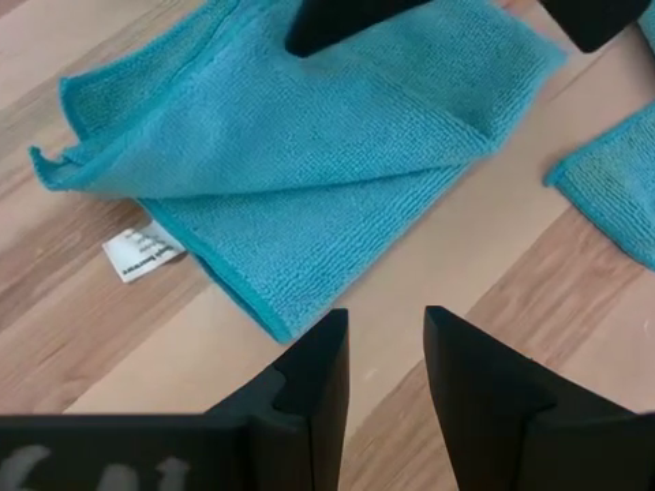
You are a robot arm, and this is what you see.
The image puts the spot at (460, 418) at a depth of 8 centimeters.
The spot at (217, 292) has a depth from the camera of 20 centimeters.
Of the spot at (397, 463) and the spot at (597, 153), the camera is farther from the spot at (597, 153).
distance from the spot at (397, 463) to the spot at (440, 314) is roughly 11 centimeters
